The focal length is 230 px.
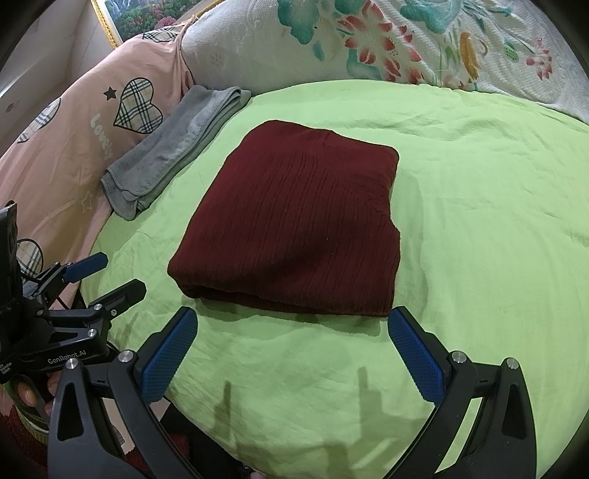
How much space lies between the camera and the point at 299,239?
18.0 centimetres

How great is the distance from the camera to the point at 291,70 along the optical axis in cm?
47.7

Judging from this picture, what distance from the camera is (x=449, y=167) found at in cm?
24.7

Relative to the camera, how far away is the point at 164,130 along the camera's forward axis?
57.8 centimetres

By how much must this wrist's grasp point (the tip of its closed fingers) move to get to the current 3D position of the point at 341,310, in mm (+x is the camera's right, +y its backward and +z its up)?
(36, -36, -14)

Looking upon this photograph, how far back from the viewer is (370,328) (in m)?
0.17

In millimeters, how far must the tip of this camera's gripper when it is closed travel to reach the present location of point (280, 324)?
77

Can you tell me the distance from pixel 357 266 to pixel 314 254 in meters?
0.04

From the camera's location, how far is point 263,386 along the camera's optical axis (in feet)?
0.54

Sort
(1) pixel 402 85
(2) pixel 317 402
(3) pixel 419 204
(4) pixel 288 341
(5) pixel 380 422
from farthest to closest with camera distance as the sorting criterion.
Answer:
(1) pixel 402 85 > (3) pixel 419 204 > (4) pixel 288 341 > (2) pixel 317 402 > (5) pixel 380 422

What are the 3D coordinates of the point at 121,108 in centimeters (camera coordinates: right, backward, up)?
(-48.5, -41.8, 38.4)

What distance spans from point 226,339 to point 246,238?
102 millimetres

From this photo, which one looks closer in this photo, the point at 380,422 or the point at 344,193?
the point at 380,422

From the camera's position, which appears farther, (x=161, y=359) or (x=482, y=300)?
(x=482, y=300)

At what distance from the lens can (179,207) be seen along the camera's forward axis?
0.39 metres

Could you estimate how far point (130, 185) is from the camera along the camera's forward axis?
43.6cm

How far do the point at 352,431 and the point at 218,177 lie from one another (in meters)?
0.30

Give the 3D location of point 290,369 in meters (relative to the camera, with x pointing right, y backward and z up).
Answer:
(-0.001, -0.168, -0.105)

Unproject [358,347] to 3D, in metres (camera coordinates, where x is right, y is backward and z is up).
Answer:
(0.054, -0.165, -0.084)

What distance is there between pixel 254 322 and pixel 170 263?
0.10m

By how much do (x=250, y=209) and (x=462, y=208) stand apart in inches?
9.13

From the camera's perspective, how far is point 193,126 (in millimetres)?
510

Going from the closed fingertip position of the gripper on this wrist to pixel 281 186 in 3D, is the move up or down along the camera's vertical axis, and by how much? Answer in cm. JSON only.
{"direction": "up", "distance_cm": 9.0}

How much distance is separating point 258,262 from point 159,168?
44.1 centimetres

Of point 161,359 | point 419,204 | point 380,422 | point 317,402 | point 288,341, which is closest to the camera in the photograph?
point 161,359

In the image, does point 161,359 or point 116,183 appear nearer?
point 161,359

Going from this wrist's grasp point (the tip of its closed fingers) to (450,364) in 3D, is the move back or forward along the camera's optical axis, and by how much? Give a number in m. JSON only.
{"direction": "back", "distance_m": 0.069}
